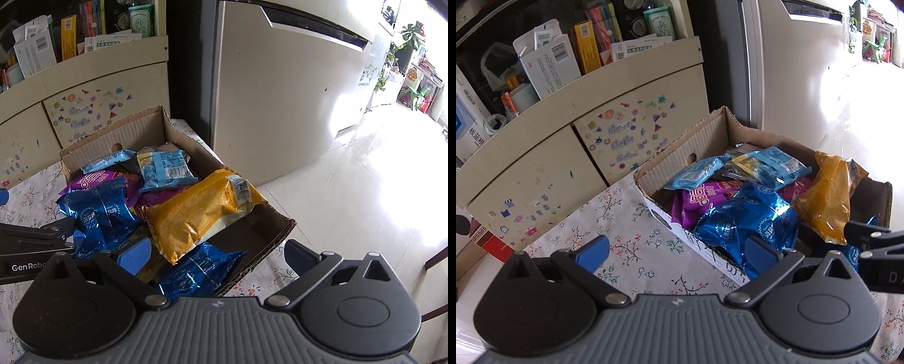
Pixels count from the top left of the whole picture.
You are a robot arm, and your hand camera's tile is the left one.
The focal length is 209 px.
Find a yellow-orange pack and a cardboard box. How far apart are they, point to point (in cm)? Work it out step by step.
Yellow-orange pack: pixel (202, 210), depth ~ 19.6 cm
Cardboard box: pixel (140, 126), depth ~ 32.7 cm
Offset in the image plane ~ 17.5 cm
Depth offset = 32.7 - 19.6 = 13.1 cm
Straight-line distance = sqrt(offset in the image plane**2 + depth offset**2) = sqrt(17.5**2 + 13.1**2) = 21.9 cm
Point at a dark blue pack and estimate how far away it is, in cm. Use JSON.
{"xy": [196, 271], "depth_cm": 17.4}
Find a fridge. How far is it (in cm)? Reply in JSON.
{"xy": [280, 98], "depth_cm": 44.8}
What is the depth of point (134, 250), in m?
0.10
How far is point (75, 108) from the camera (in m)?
0.32
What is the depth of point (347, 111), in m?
0.68
